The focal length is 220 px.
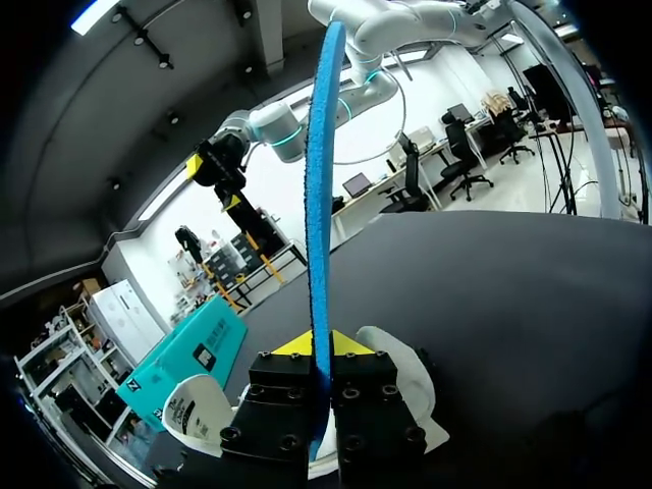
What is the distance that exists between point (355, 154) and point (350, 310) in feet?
10.136

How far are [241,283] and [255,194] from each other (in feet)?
4.292

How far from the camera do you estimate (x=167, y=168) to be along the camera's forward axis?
2.403 m

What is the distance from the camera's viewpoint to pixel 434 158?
9.879ft

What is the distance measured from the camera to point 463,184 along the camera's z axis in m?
2.441

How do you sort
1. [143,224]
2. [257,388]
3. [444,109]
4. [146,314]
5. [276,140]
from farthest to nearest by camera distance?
[444,109], [143,224], [146,314], [276,140], [257,388]

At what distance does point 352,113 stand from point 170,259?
3632mm

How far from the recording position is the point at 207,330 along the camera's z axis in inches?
18.38

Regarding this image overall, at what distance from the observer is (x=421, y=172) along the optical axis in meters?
2.763

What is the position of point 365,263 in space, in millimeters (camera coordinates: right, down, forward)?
(109, 36, 564)

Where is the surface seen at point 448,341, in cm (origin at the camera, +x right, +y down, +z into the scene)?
(13.8, 10.2, 19.4)

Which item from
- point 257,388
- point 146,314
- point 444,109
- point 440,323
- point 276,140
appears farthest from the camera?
point 444,109

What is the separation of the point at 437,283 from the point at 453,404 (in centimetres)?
20.0

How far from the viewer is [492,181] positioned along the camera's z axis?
218.4 centimetres

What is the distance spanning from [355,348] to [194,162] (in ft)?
1.117

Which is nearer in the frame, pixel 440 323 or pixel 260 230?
pixel 440 323

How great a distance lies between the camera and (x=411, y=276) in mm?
366

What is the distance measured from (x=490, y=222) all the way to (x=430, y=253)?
0.461 feet

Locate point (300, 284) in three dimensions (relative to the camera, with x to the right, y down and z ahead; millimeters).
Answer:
(-85, 123, 753)

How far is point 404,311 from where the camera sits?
11.61 inches

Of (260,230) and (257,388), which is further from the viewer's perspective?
(260,230)

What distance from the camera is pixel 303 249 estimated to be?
309.7 cm

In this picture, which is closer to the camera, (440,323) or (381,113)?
(440,323)
